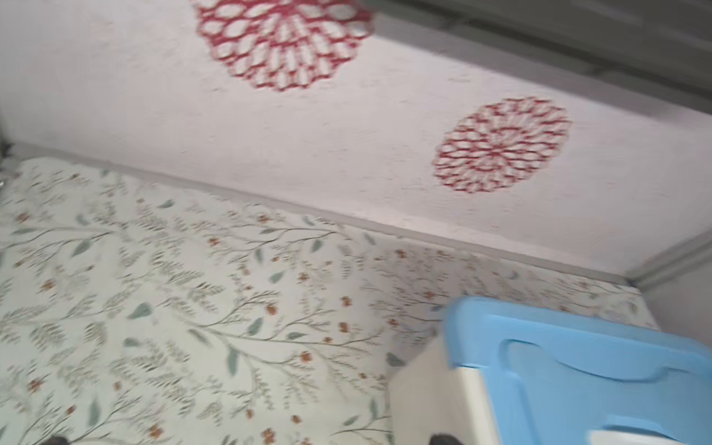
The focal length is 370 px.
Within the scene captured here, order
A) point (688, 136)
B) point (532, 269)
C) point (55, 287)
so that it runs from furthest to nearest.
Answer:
point (532, 269), point (688, 136), point (55, 287)

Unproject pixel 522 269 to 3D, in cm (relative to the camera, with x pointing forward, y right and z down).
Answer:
(77.2, 28.3, 8.3)

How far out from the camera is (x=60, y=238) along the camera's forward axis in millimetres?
414

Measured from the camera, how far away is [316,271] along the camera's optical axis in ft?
1.868

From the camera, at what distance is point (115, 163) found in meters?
0.529

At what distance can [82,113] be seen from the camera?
0.465 meters

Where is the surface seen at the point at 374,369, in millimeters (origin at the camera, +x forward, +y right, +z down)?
(518, 19, 186)

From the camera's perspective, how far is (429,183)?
2.200 ft

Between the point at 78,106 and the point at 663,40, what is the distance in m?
0.660

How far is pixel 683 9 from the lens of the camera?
45.9 centimetres

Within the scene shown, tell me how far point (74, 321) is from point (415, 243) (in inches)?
21.15

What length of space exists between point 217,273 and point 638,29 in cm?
50.0

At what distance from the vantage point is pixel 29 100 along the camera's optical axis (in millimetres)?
435

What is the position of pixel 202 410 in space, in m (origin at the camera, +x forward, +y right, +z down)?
(0.387, -0.174, 0.202)

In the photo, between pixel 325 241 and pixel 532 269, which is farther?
pixel 532 269

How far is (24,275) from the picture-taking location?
36.9cm

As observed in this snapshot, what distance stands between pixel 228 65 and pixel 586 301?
2.362 ft

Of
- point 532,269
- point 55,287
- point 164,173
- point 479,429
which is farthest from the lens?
point 532,269

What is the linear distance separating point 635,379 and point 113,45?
0.659 meters

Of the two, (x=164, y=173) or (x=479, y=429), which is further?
(x=164, y=173)

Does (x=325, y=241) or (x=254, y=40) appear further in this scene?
(x=325, y=241)

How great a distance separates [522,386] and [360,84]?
365mm

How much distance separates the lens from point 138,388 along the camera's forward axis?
1.202 feet
